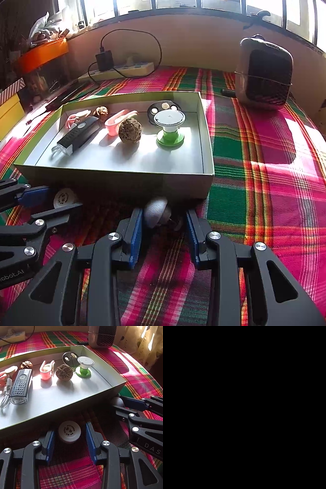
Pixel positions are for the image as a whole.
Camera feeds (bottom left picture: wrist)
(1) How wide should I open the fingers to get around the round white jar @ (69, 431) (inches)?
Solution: 1.0 in.
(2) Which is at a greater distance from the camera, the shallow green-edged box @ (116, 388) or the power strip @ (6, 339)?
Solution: The power strip.
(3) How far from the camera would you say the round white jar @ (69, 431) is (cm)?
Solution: 11.0 cm.
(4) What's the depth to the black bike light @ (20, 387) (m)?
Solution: 0.132 m.
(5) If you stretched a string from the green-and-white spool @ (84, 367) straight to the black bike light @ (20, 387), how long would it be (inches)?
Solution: 4.8 in.
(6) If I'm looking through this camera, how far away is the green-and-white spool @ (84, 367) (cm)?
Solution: 18.5 cm.
